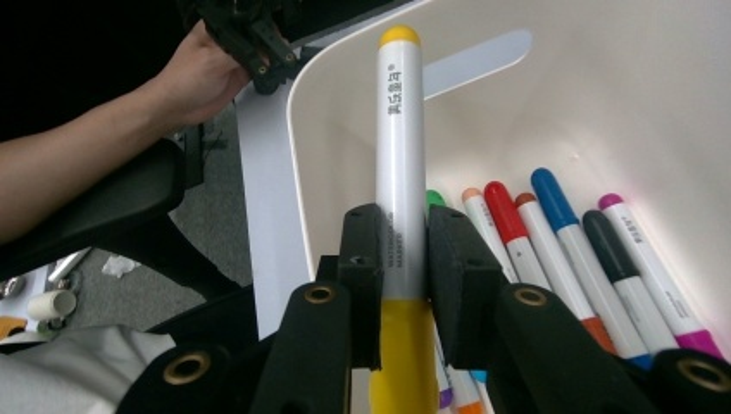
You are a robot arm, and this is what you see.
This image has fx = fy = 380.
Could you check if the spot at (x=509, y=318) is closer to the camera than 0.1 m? yes
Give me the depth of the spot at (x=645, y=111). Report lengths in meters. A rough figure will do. around 0.21 m
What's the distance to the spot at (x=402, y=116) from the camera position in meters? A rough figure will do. around 0.11 m
